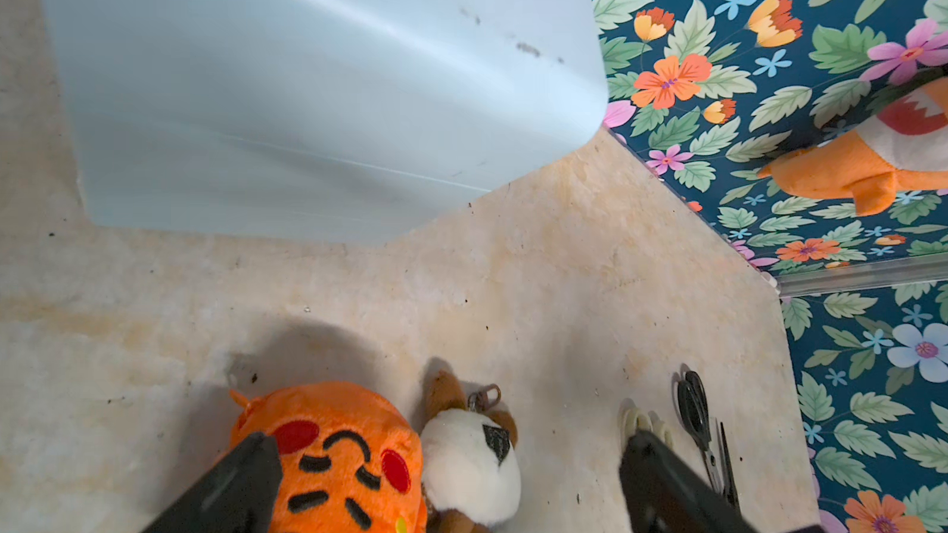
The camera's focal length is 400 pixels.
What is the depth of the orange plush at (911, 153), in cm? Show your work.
Physical span ≈ 8.8 cm
Edges: (895, 100), (922, 189)
Span in pixels = √((922 − 895)² + (189 − 100)²) = 93 px
Depth = focal length × physical span ÷ span in pixels = 400 × 8.8 ÷ 93 = 37.8 cm
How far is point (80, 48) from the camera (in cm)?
7.4
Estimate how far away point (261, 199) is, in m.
0.150
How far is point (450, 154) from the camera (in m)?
0.130
